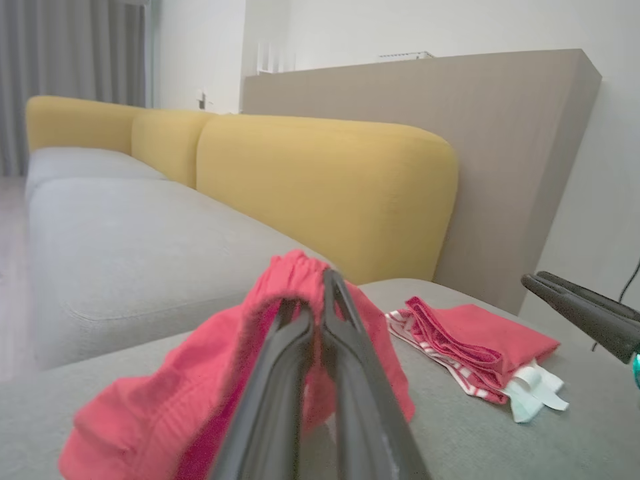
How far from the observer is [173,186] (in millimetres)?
1289

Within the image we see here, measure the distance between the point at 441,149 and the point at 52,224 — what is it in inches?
37.35

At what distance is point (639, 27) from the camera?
802 mm

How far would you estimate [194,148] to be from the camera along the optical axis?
1.530m

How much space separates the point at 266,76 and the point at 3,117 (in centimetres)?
241.3

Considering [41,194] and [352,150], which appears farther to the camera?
[41,194]

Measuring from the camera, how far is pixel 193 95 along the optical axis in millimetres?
2228

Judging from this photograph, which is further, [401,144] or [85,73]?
[85,73]

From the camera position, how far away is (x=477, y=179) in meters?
0.894

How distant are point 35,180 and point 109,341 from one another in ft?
4.079

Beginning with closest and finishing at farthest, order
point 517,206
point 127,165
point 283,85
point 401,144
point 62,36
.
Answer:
point 401,144 → point 517,206 → point 283,85 → point 127,165 → point 62,36

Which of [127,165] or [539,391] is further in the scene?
[127,165]

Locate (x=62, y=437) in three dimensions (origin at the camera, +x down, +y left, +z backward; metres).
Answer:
(0.145, 0.190, -0.222)

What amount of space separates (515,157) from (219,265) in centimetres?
75.5

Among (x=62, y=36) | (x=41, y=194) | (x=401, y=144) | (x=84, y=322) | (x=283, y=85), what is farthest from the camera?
(x=62, y=36)

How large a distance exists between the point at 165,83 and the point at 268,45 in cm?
132.9

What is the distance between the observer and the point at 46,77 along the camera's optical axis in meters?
2.581

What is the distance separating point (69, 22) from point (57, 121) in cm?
115.8

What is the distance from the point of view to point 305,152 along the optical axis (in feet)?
3.056

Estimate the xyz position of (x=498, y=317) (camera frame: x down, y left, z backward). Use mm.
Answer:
(117, -270, -488)

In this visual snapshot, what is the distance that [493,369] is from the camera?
0.328 meters

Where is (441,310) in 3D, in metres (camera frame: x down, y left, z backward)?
(0.102, -0.176, -0.469)

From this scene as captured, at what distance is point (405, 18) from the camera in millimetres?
1301
